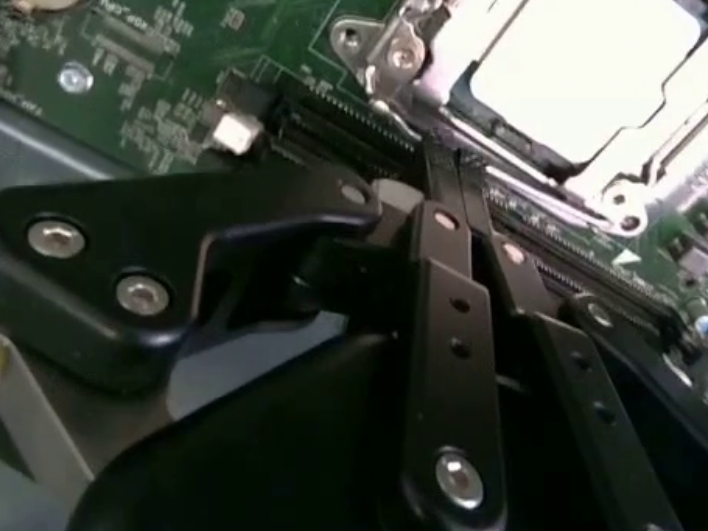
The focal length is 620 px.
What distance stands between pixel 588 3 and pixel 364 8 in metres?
0.051

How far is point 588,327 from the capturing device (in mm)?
107

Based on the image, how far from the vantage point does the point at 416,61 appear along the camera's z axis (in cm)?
14.1

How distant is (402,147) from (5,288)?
0.109 metres

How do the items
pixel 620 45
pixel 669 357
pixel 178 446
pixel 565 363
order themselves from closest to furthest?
pixel 178 446 < pixel 565 363 < pixel 620 45 < pixel 669 357

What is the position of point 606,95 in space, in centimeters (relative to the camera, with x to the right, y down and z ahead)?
(6.1, -4.1, 14.2)

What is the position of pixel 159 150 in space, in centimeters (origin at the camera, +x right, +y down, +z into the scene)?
(-5.2, -3.1, 16.6)

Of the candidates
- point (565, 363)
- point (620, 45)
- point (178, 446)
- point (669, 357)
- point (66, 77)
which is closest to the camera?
point (178, 446)

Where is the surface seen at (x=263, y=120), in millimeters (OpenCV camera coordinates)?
(-21, -34, 145)

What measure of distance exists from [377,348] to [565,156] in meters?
0.091

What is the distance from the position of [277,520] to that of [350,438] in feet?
0.045

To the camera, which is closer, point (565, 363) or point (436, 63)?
point (565, 363)

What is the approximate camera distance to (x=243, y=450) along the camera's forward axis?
6.7 centimetres

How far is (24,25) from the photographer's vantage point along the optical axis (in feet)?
0.483

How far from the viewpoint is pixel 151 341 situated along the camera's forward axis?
0.070 metres

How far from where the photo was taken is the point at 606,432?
0.077 meters

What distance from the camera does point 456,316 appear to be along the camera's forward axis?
0.289 ft

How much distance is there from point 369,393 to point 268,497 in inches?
0.82

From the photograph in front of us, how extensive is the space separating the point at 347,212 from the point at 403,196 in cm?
2.5

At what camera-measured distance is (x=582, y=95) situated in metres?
0.142

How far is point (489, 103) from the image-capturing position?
145 mm

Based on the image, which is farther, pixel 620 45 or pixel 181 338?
pixel 620 45
